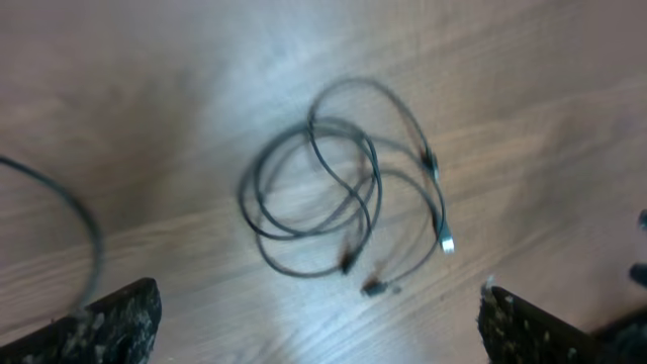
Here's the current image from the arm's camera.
Q1. quick check: pixel (251, 36) or pixel (493, 44) closer to cam? Return JSON.
A1. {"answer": "pixel (251, 36)"}

Q2. quick check: pixel (279, 53) or pixel (507, 311) closer to cam? Return JSON.
A2. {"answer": "pixel (507, 311)"}

Q3. quick check: pixel (269, 57) or pixel (517, 197) closer to cam? Return JSON.
A3. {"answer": "pixel (269, 57)"}

Q4. In this photo, does pixel (22, 222) lie less than 400 mm from the point the shot was taken from? Return JSON.
A4. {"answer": true}

Q5. What's the length of the vector from pixel (22, 222) to pixel (493, 44)? Measure in mm. Return JSON.
A5. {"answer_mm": 485}

Q6. Between pixel (279, 53) and pixel (269, 57), how far is it? Measure in mm. Return JSON.
A6. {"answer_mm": 10}

